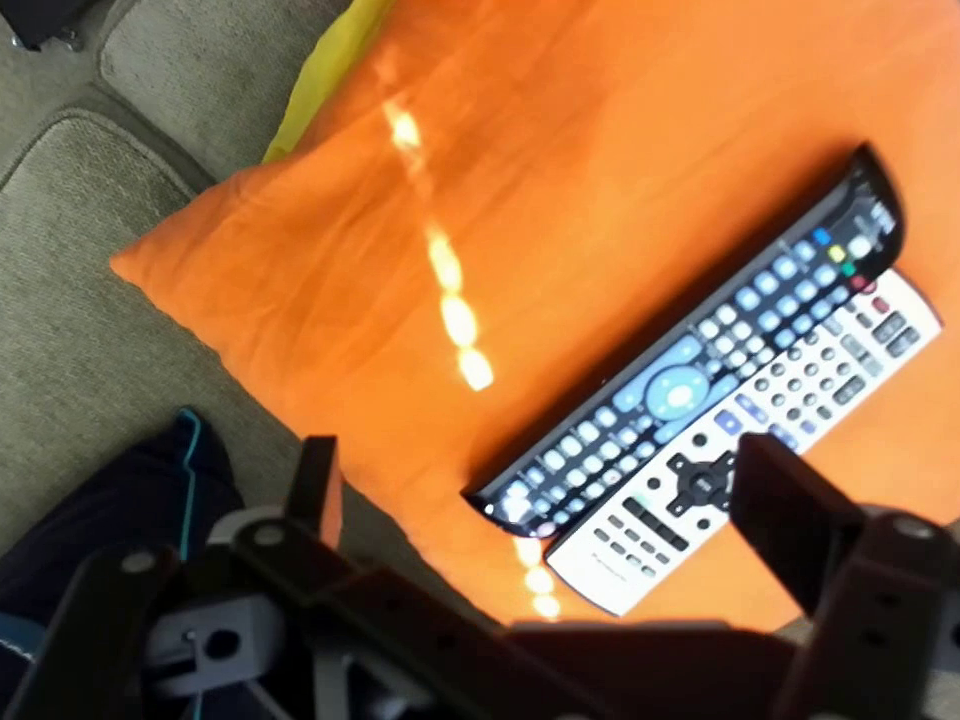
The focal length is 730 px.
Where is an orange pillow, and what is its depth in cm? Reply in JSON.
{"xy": [621, 126], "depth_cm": 28.5}
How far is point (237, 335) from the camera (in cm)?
37.0
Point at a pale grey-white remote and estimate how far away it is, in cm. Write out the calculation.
Position in the image: (634, 538)
Edge pixels: (576, 590), (914, 290)
Size in pixels = sqrt((914 - 576)^2 + (590 - 290)^2) = 452 px
Real size ≈ 19.6 cm
Depth = focal length * real size / size in pixels = 730 * 19.6 / 452 = 31.7 cm
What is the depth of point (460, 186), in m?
0.30
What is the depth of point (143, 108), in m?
0.51
